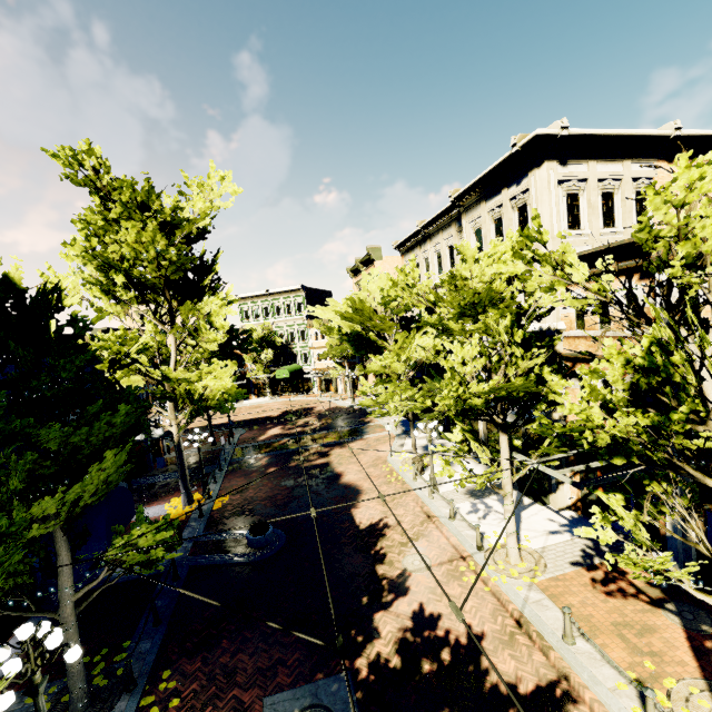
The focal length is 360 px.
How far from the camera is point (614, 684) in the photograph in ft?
24.9

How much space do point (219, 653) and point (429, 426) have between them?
10806mm

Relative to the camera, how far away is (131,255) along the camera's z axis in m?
15.1

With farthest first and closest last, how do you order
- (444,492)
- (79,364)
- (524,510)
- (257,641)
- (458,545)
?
(444,492)
(524,510)
(458,545)
(257,641)
(79,364)

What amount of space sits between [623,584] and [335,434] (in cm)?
2047

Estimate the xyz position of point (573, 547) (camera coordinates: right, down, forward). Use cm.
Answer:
(731, 645, 1196)

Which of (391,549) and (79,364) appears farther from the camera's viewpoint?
(391,549)

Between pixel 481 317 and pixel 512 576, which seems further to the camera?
pixel 512 576

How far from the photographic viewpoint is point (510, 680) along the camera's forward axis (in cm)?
805

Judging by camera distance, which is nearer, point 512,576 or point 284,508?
point 512,576

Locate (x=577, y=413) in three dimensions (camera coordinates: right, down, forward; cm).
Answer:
(372, 96, 597)

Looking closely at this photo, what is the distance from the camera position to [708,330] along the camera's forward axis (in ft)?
25.0

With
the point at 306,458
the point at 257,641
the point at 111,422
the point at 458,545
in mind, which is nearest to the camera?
the point at 111,422

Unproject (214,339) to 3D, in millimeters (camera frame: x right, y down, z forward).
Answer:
(-6260, -712, 15711)

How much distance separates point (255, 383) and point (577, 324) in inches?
1668

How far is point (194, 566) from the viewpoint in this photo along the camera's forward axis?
13.3m

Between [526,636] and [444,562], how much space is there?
3.38 meters

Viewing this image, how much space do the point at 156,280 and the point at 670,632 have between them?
19.8m

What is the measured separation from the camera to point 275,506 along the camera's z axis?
1750 centimetres

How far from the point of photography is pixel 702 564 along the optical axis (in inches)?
390

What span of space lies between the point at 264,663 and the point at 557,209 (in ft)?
55.8

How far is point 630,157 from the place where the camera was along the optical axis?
13.7 m

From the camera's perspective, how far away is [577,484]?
9805 mm
